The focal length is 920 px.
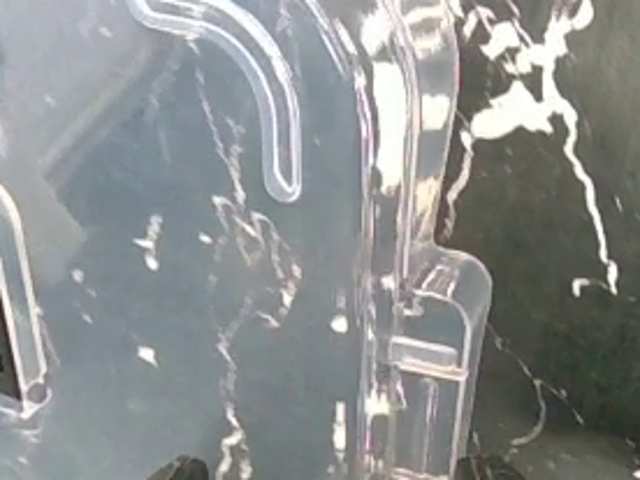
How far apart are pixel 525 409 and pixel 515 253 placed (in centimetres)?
3.8

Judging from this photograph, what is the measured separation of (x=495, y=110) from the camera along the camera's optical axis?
0.716ft

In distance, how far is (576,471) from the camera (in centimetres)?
21.3

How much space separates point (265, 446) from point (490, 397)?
0.07m

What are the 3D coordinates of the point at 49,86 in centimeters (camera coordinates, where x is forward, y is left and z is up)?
(28.3, 7.9, 4.4)

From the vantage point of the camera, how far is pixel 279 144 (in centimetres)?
23.5

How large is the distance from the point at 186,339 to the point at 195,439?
30 millimetres

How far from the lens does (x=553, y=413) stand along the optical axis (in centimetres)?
21.6

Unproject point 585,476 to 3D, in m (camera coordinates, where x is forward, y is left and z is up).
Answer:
(0.213, -0.064, -0.057)

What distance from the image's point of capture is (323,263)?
23.5 centimetres

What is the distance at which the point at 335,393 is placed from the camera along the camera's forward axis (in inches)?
9.44

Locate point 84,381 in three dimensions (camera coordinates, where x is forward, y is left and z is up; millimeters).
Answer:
(290, 74, -45)

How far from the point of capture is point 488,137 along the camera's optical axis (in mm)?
219

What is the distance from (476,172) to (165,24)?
0.10 meters

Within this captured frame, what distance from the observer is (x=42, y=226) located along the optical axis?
11.49 inches

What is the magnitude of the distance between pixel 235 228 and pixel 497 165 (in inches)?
2.93

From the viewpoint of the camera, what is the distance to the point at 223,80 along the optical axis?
0.25m
